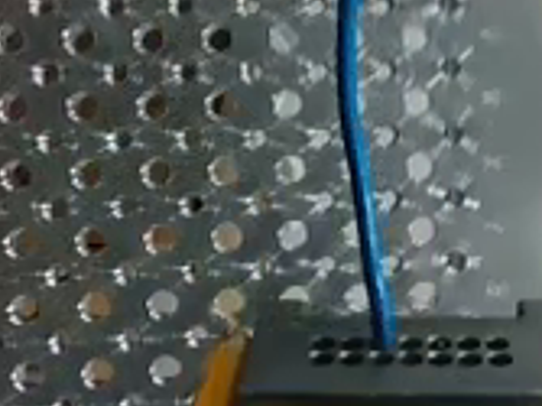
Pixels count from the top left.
Question: Work out how far the spot at (x=170, y=183) is from the camera's viewpoint. No need to be exact.
Answer: 30 cm.

Question: Please tell me the depth of the spot at (x=530, y=190) as seen from the camera. No need to be exact.
Answer: Roughly 30 cm from the viewpoint.

Question: how about the spot at (x=222, y=323), is it farther than 10 cm from the camera
(Y/N)
Answer: Y

Question: depth from camera for the spot at (x=215, y=43)
No need to be exact.
Answer: The depth is 30 cm.

Question: distance from camera to the spot at (x=124, y=352)? No need to be exact.
Answer: 30 cm from the camera.

Question: is the camera less than 14 cm away from the spot at (x=105, y=316)
(Y/N)
Answer: N

